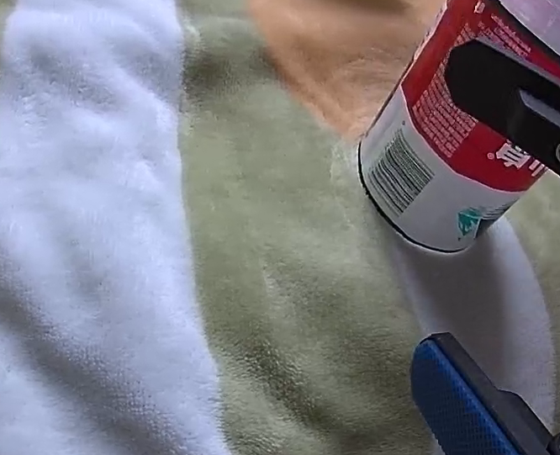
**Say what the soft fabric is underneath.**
The soft fabric is underneath a red and white cylindrical container.

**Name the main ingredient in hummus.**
Chickpeas

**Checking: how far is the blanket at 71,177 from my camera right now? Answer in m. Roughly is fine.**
0.15 m

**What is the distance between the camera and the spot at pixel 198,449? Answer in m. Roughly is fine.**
0.14 m

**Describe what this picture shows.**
A gripper with black and blue parts is near a red and white cylindrical container on a soft, multicoloured fabric.

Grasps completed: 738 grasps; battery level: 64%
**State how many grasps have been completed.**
738 grasps

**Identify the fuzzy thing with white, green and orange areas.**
It is a soft, plush fabric that looks like a blanket.

